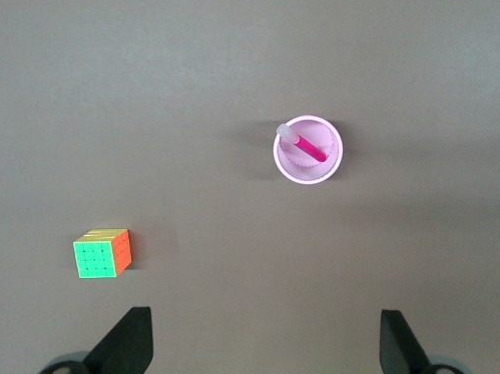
whats the distance to the pink cup from the gripper fingers
Use centimetres. Leave out the unit.
44.5
Distance from the end of the fingers to the pink marker, please. Use centimetres. Leave out the unit.
35.3
